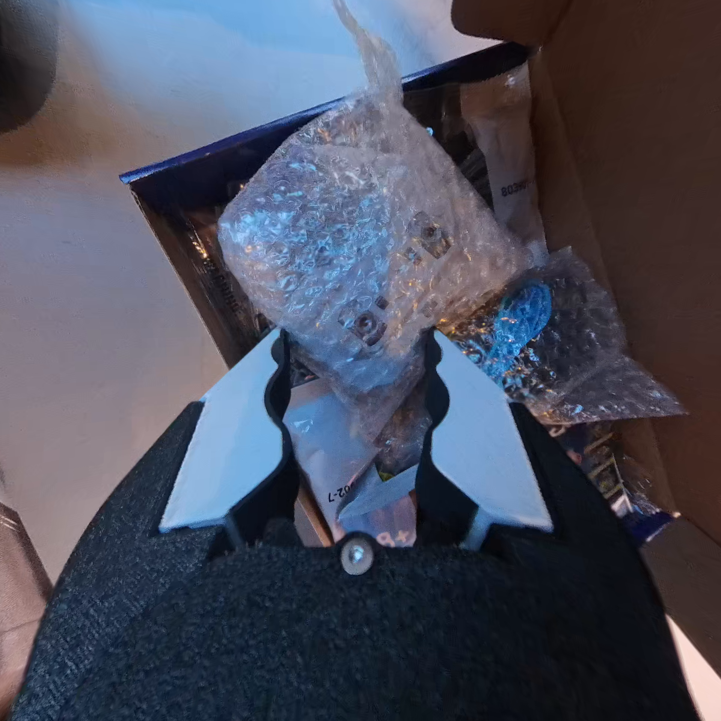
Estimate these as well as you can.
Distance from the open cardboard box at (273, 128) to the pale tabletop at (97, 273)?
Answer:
5.3 inches
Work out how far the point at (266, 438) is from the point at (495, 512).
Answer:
2.2 inches
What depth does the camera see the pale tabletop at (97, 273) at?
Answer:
7.1 inches
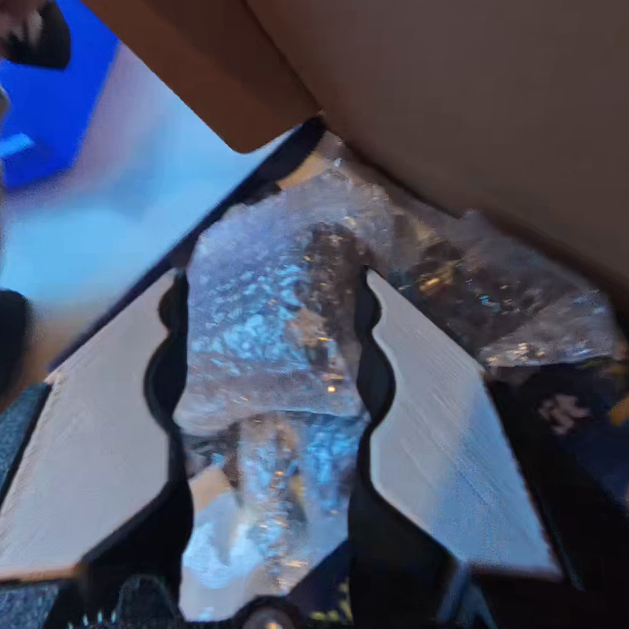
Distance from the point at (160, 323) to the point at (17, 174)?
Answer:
19.7 inches
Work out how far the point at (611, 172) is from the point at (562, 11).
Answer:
1.8 inches
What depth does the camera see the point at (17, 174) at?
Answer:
19.3 inches
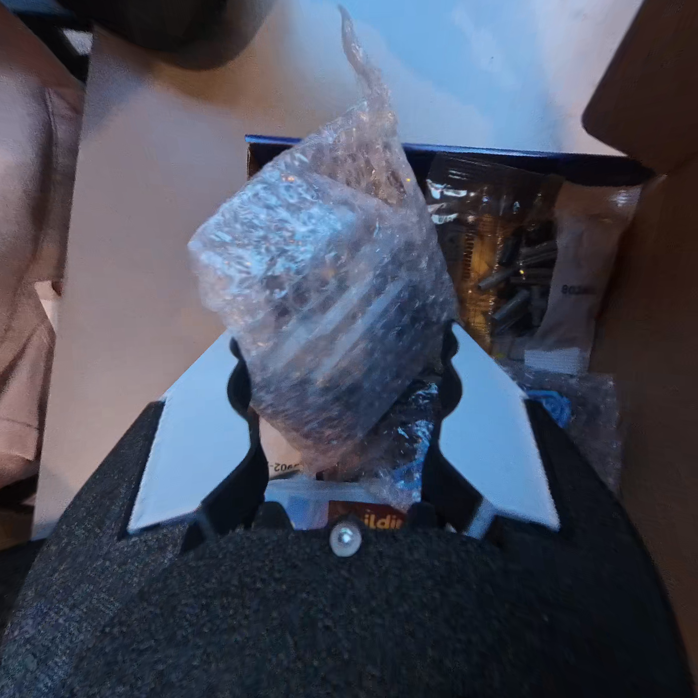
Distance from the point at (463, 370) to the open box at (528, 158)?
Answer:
5.3 inches
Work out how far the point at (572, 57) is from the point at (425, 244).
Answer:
8.4 inches
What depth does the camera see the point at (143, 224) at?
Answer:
8.3 inches
